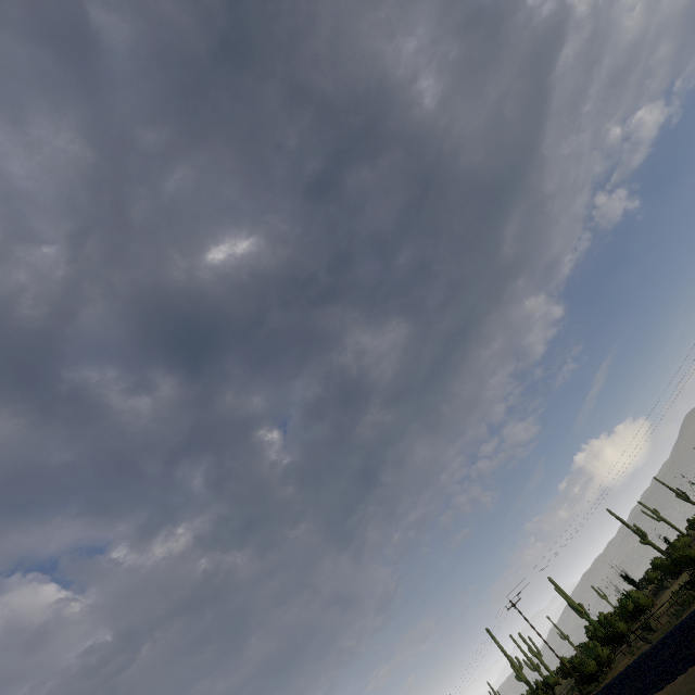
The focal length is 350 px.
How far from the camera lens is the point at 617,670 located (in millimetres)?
27250

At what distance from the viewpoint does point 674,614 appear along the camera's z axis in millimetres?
23578

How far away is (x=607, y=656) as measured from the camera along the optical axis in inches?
1164

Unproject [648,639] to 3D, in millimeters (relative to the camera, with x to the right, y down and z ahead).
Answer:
(21178, 20491, 24422)

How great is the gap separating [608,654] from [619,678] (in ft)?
21.1

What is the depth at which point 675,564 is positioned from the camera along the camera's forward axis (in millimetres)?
35844

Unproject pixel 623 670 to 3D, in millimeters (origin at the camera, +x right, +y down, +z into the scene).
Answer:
(19995, 23373, 25141)

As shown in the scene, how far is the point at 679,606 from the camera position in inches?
985

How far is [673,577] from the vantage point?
35.5 meters

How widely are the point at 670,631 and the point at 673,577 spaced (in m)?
18.8

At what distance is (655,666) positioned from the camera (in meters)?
19.4

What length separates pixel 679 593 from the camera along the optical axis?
2727cm

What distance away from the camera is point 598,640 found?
1580 inches

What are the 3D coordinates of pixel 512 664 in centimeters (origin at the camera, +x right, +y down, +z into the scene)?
(2597, 4996, 5484)
